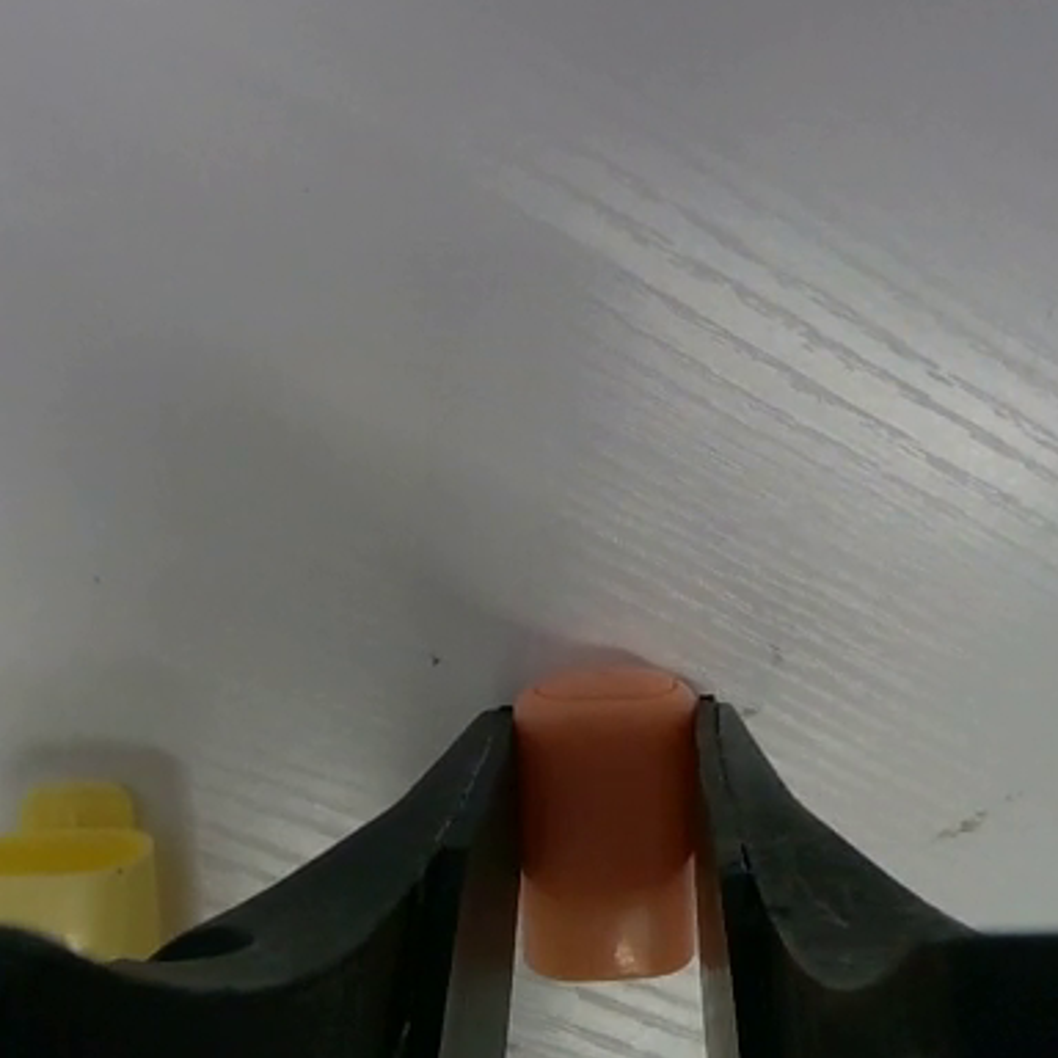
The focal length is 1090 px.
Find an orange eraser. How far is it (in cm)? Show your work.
Location: (604, 737)
Edge pixels: (606, 670), (606, 979)
Apparent size = 979 - 670 = 309 px
True size ≈ 4.0 cm
Depth = focal length * true size / apparent size = 1090 * 4.0 / 309 = 14.1 cm
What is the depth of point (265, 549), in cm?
14.0
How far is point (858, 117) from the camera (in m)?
0.14
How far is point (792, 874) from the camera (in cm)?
8.8
